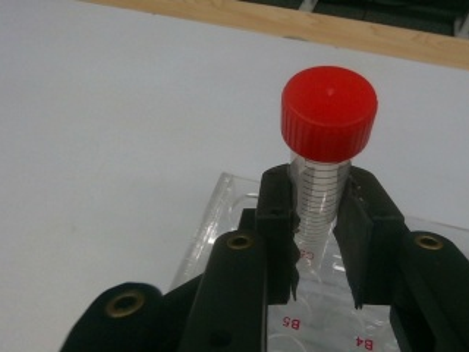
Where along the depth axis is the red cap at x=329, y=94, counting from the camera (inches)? 2.2 inches.
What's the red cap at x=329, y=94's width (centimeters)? 1.6 centimeters.
